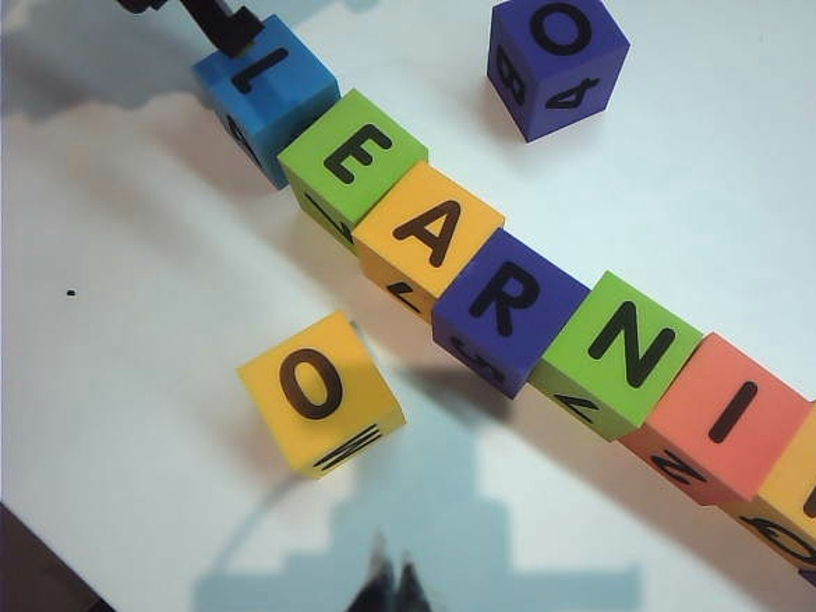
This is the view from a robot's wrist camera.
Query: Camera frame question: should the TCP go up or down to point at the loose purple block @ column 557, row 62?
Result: Up.
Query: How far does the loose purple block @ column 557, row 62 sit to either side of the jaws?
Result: Right by 0.052 m.
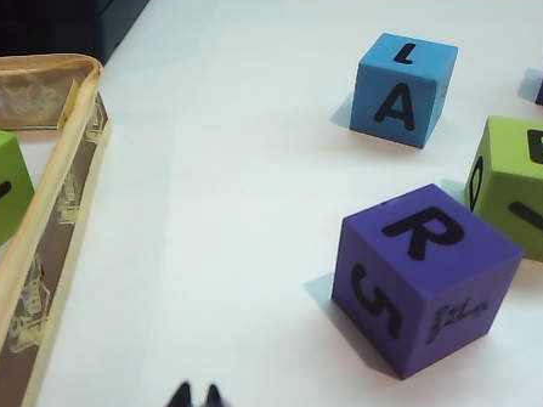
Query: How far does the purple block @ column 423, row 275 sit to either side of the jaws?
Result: Right by 0.073 m.
